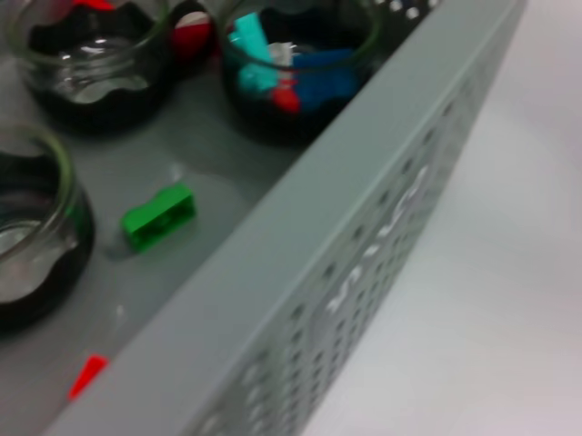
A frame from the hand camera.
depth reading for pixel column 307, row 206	67mm
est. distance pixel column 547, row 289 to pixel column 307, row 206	198mm
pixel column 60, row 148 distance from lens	214mm
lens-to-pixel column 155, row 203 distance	237mm
